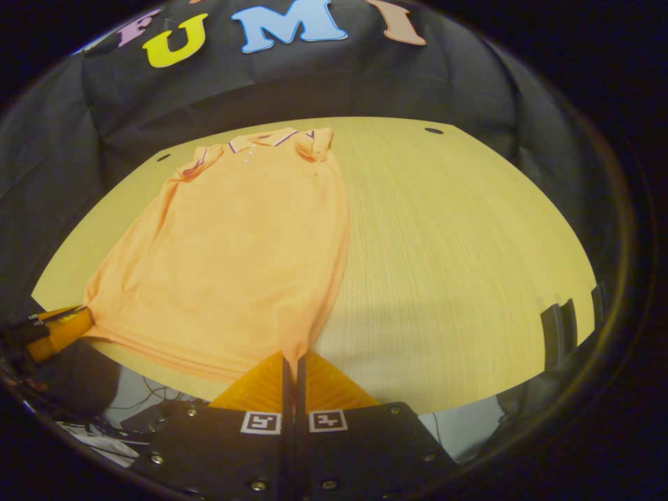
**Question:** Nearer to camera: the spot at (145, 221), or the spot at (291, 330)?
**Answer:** the spot at (291, 330)

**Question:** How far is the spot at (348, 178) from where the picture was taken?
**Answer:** 299 mm

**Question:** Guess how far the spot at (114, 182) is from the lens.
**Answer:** 540 mm

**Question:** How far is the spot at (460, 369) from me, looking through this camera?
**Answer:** 123 mm

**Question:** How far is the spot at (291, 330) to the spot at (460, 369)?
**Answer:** 136 mm

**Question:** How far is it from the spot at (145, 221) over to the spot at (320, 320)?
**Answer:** 299 mm

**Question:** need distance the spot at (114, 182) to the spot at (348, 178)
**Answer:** 979 mm

